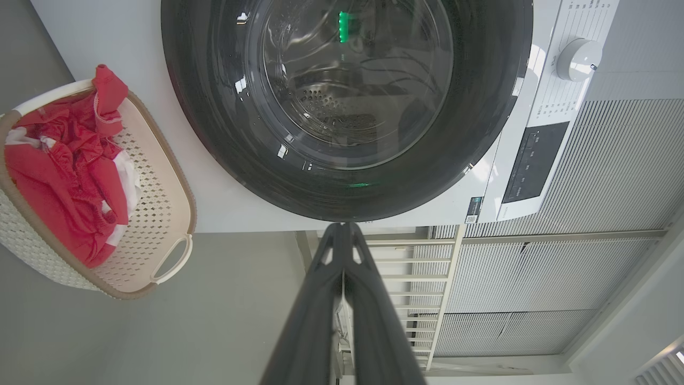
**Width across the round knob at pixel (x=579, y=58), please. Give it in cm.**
5.5 centimetres

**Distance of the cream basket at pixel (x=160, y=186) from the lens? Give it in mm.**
489 millimetres

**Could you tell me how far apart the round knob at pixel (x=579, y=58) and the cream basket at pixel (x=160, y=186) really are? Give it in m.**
0.717 metres

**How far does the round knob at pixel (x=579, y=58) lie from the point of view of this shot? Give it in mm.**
344 millimetres

